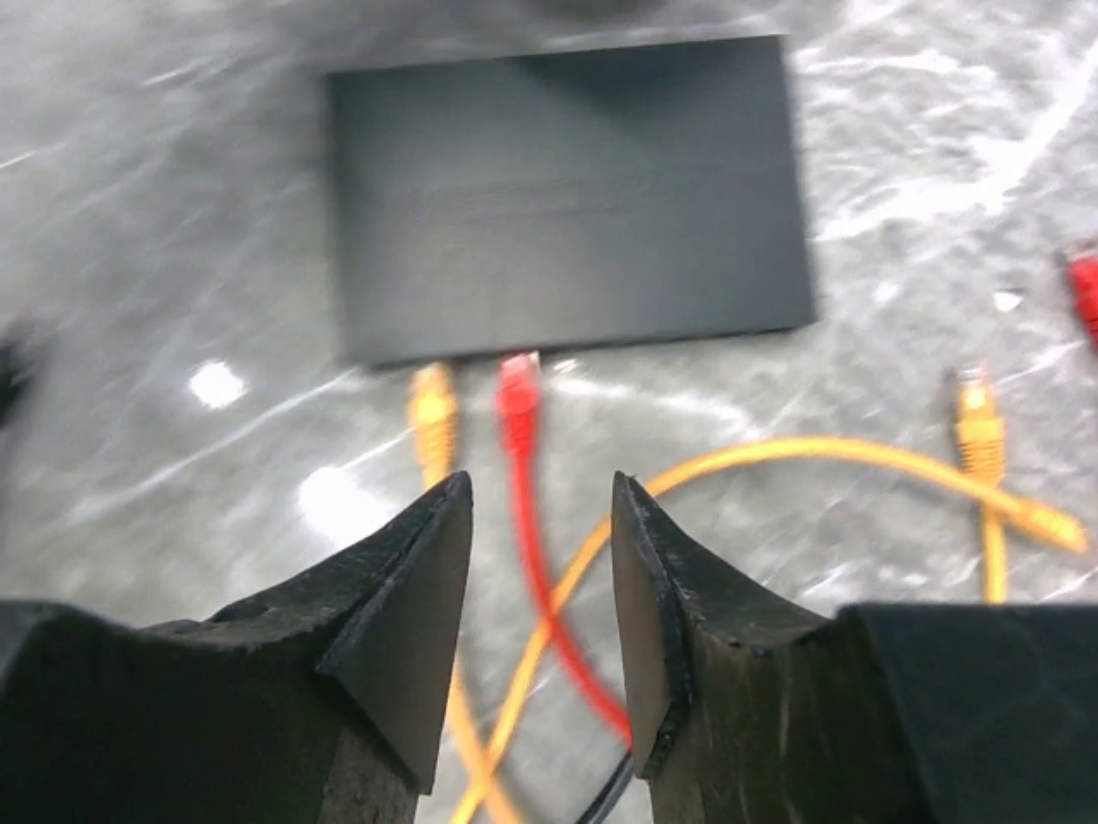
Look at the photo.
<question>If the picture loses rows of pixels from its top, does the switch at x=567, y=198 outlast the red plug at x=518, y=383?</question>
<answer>No.</answer>
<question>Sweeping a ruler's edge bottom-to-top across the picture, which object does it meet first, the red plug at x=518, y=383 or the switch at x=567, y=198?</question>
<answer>The red plug.</answer>
